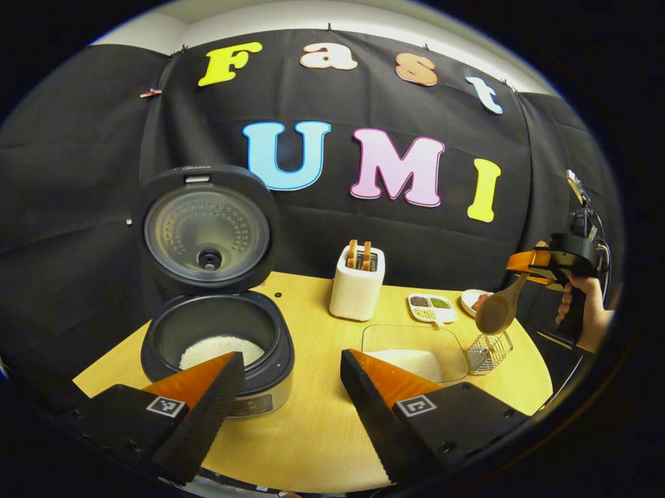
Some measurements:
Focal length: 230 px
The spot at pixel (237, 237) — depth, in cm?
32.6 centimetres
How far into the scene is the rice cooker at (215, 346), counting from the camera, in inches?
13.3 inches
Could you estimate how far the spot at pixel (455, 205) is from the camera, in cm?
76.7 centimetres
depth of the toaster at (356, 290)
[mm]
535 millimetres
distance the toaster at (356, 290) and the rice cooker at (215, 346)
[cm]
35.1 centimetres
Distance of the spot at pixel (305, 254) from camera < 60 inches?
yep
